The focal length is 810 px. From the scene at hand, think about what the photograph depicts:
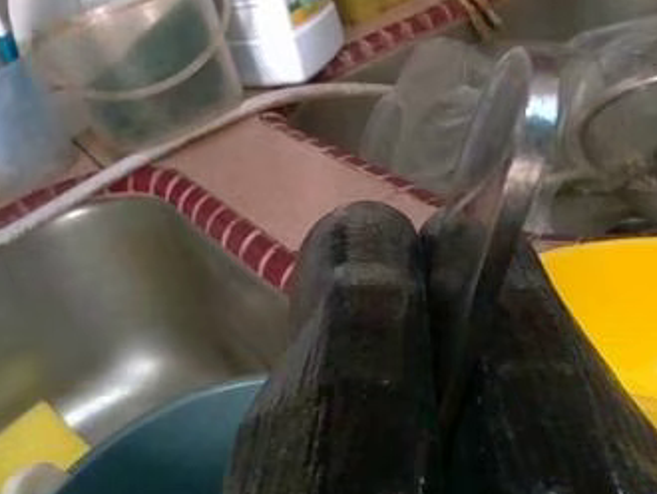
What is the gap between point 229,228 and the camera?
417mm

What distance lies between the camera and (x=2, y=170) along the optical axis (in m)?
0.501

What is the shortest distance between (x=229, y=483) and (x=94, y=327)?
48.6cm

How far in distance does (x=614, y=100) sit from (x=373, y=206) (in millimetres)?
596

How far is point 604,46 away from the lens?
65.6cm

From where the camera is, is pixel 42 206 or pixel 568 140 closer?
pixel 42 206

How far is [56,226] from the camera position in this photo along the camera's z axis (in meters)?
0.492

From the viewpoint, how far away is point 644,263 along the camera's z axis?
22.4 centimetres

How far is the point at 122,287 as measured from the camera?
0.517m

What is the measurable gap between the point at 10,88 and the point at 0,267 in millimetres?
108

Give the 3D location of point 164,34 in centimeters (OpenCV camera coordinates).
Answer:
(-9.7, -12.5, 46.6)

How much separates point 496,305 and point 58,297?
0.477 metres

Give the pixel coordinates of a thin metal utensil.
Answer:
[508,138]

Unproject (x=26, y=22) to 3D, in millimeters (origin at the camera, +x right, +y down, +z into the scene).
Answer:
(-203, -151, 534)

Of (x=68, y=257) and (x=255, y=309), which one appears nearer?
(x=255, y=309)

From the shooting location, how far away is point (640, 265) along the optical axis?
0.224m

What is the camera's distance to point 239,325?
44.3 cm

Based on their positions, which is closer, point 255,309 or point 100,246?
point 255,309
